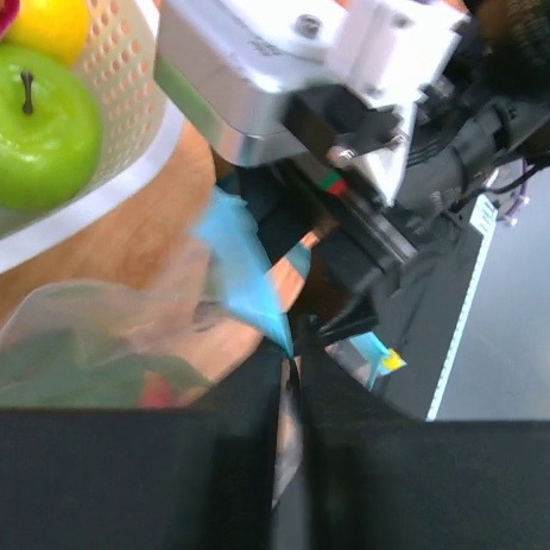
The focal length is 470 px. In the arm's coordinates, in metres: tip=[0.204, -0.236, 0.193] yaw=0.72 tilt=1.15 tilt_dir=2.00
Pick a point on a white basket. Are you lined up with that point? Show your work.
White basket: pixel (118, 42)
Going straight down, the gripper lands at: (140, 346)
Error right in the picture ≈ -0.042 m
Error up in the picture ≈ 0.169 m
Picture right, in the arm's axes = (cos(yaw), sin(yaw)) = (cos(0.72), sin(0.72)) = (0.752, 0.659)
Picture up, in the arm's axes = (-sin(yaw), cos(yaw)) = (-0.659, 0.752)
Move = error right × picture right + error up × picture up = -0.042 × (0.752, 0.659) + 0.169 × (-0.659, 0.752) = (-0.143, 0.099) m
New position = tip + move = (0.204, -0.236) + (-0.143, 0.099) = (0.061, -0.137) m
Distance to move = √((-0.143)² + 0.099²) = 0.174 m
Lined up (within 0.02 m)? 0.174 ≥ 0.02, so no
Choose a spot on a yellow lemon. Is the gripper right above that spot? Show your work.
Yellow lemon: pixel (52, 21)
Going straight down, the gripper lands at: (140, 346)
Error right in the picture ≈ -0.075 m
Error up in the picture ≈ 0.160 m
Picture right, in the arm's axes = (cos(yaw), sin(yaw)) = (cos(0.72), sin(0.72)) = (0.752, 0.659)
Picture up, in the arm's axes = (-sin(yaw), cos(yaw)) = (-0.659, 0.752)
Move = error right × picture right + error up × picture up = -0.075 × (0.752, 0.659) + 0.160 × (-0.659, 0.752) = (-0.162, 0.071) m
New position = tip + move = (0.204, -0.236) + (-0.162, 0.071) = (0.042, -0.165) m
Distance to move = √((-0.162)² + 0.071²) = 0.177 m
Lined up (within 0.02 m)? 0.177 ≥ 0.02, so no
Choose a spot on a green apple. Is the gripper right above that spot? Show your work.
Green apple: pixel (18, 143)
Going straight down, the gripper lands at: (140, 346)
Error right in the picture ≈ -0.082 m
Error up in the picture ≈ 0.090 m
Picture right, in the arm's axes = (cos(yaw), sin(yaw)) = (cos(0.72), sin(0.72)) = (0.752, 0.659)
Picture up, in the arm's axes = (-sin(yaw), cos(yaw)) = (-0.659, 0.752)
Move = error right × picture right + error up × picture up = -0.082 × (0.752, 0.659) + 0.090 × (-0.659, 0.752) = (-0.121, 0.014) m
New position = tip + move = (0.204, -0.236) + (-0.121, 0.014) = (0.083, -0.222) m
Distance to move = √((-0.121)² + 0.014²) = 0.122 m
Lined up (within 0.02 m)? 0.122 ≥ 0.02, so no
